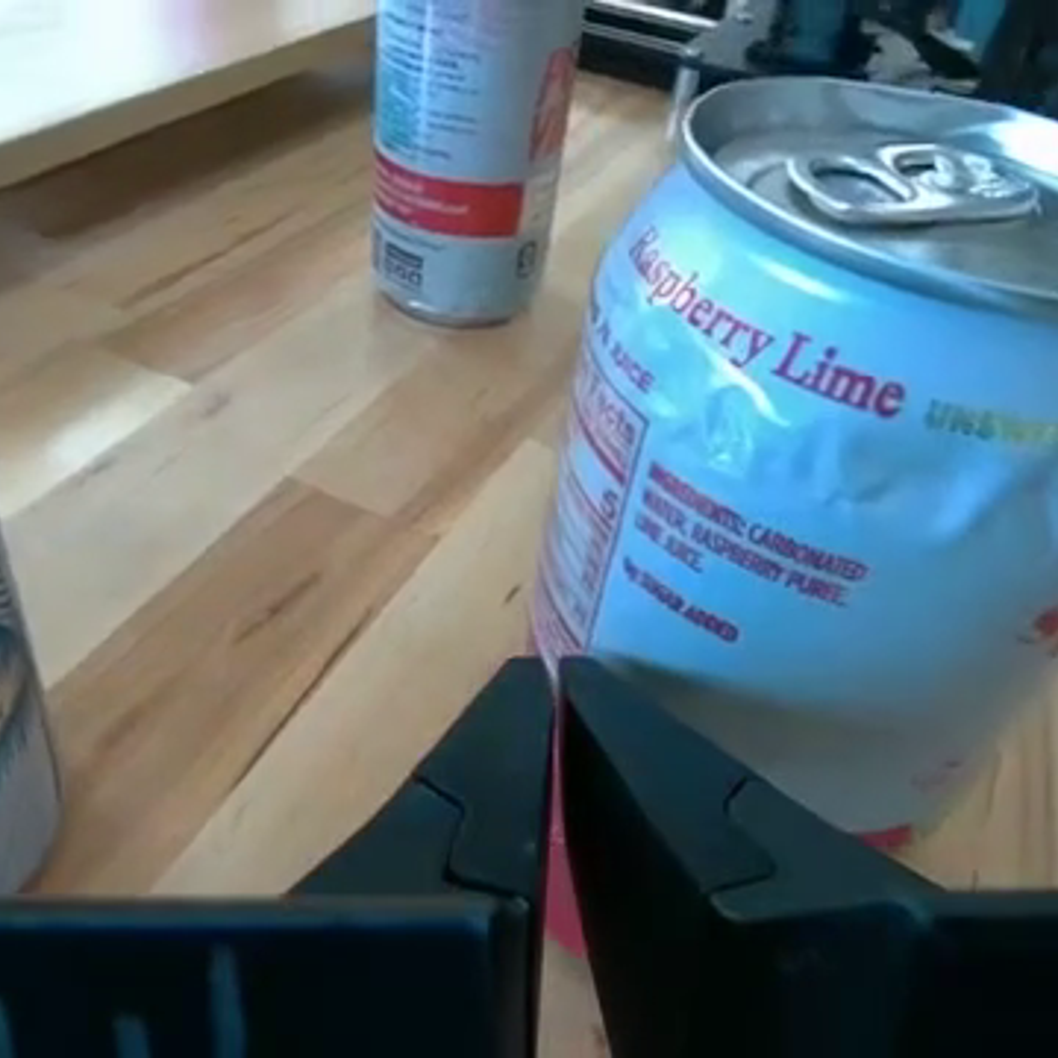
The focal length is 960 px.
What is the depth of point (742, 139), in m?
0.102
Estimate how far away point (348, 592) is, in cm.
21.2
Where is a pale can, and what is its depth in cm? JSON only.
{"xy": [474, 74], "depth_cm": 25.3}
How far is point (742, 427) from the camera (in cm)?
9.0
